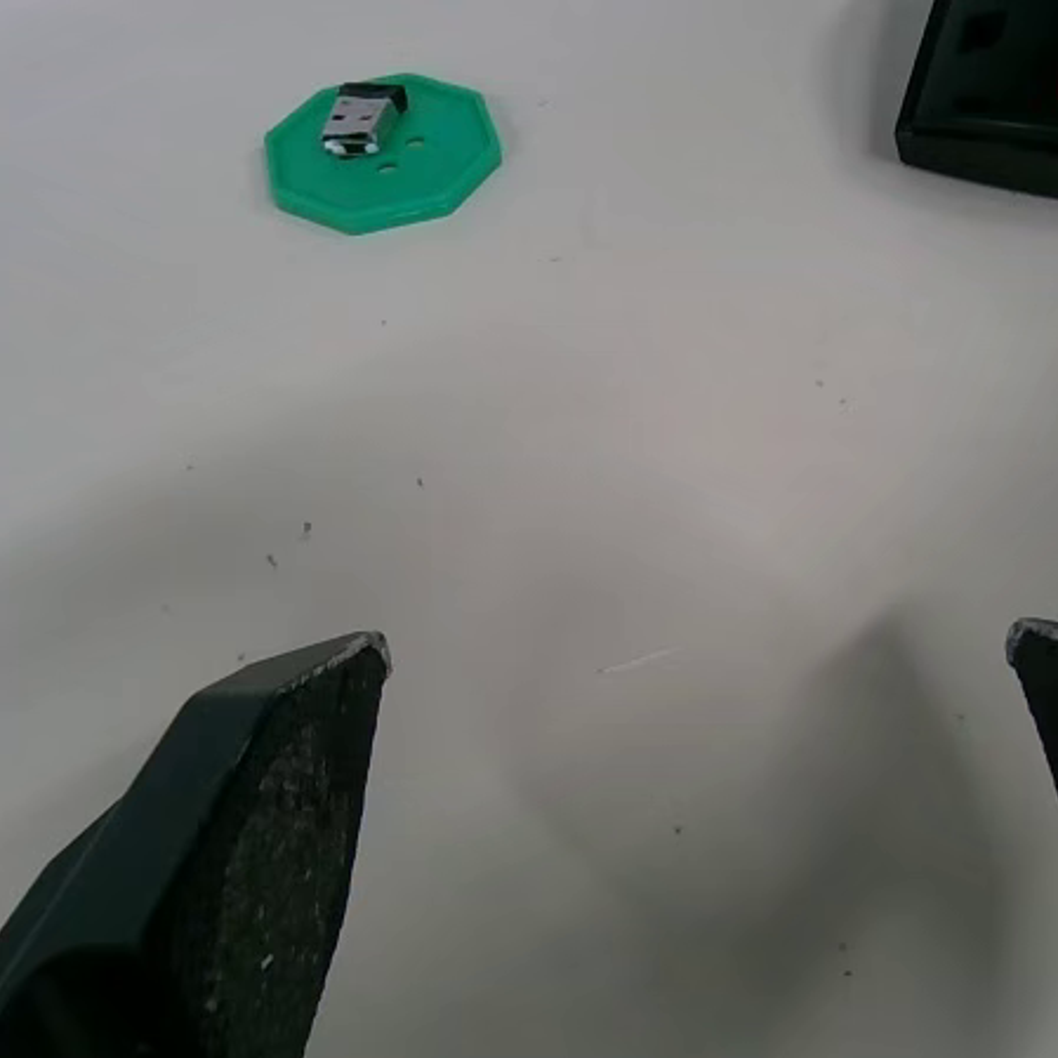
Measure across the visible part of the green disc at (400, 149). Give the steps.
Actual size ≈ 4.6 cm
Edge pixels: (270, 175), (492, 131)
Apparent size = √((492 - 270)² + (175 - 131)²) = 226 px
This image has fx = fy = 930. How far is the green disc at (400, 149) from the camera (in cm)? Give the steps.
Depth = focal length × actual size / apparent size = 930 × 4.6 / 226 = 18.9 cm
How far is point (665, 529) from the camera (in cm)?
14.0
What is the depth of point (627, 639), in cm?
13.0
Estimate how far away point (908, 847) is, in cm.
11.3
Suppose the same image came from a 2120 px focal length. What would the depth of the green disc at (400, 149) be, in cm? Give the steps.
Depth = focal length × actual size / apparent size = 2120 × 4.6 / 226 = 43.2 cm
